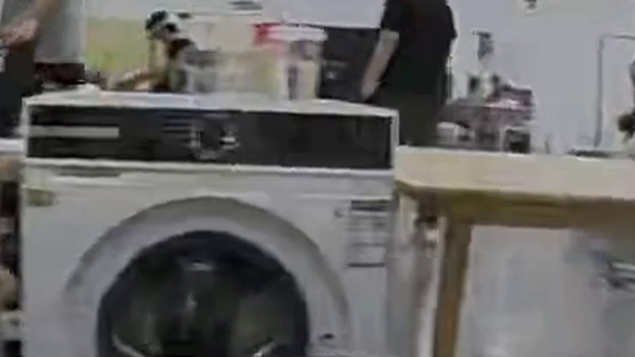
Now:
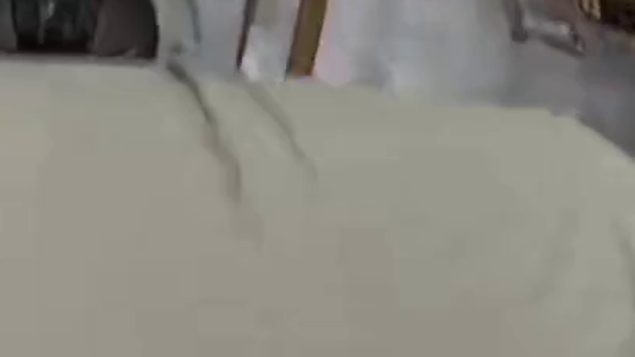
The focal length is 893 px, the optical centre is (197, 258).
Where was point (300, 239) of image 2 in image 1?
out of view
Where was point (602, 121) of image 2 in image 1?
out of view
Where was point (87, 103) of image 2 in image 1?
out of view
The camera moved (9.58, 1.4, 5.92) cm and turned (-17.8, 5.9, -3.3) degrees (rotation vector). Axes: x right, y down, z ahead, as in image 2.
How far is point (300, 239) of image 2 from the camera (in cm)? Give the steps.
In image 1: out of view, so can't triangulate
Depth: about 60.5 cm
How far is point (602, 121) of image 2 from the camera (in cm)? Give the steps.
In image 1: out of view, so can't triangulate
Depth: about 310.4 cm
